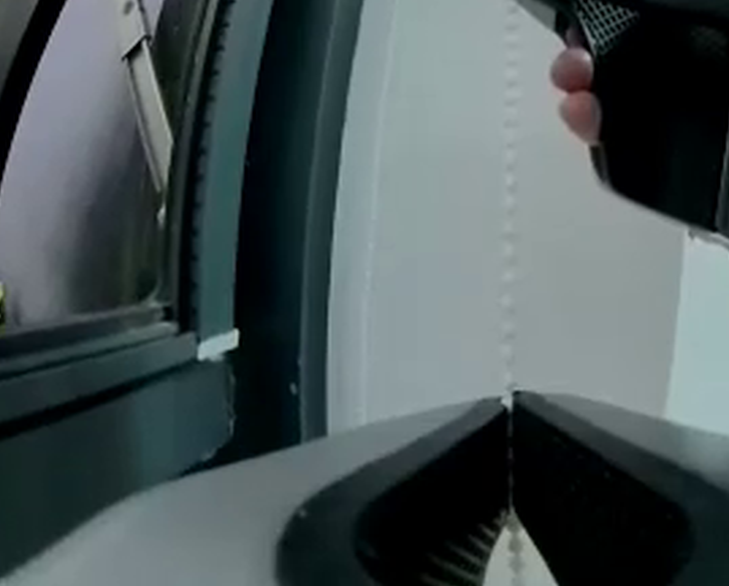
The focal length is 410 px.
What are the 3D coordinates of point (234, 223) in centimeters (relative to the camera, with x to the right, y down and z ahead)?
(-7.8, -3.9, 24.8)

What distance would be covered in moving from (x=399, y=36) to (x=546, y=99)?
0.112m

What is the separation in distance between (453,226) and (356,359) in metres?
0.115

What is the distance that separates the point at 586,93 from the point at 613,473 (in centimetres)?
11.1

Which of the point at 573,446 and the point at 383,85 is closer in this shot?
the point at 573,446

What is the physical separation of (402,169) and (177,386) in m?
0.190

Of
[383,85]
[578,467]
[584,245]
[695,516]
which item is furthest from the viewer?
[383,85]

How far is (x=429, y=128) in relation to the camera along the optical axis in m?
0.246

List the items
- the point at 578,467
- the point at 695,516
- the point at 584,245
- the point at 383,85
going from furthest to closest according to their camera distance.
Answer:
the point at 383,85 → the point at 584,245 → the point at 578,467 → the point at 695,516

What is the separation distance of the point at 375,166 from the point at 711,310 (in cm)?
179.8

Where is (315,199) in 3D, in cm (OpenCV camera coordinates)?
(-3.1, -5.6, 25.3)

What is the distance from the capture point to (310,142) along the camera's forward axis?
0.799 ft

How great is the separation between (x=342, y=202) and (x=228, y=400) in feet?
0.510

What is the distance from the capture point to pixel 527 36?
20.6 centimetres

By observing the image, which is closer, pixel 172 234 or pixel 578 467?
pixel 578 467

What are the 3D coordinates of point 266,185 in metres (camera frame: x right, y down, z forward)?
(-0.063, -0.065, 0.259)

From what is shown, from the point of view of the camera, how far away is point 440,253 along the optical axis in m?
0.257

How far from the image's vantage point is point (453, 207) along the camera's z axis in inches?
9.75

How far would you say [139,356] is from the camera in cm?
20.7

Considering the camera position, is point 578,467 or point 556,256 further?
point 556,256

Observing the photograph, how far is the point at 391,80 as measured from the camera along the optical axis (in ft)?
0.824

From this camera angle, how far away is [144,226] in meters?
0.302

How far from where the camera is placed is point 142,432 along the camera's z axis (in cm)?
22.6
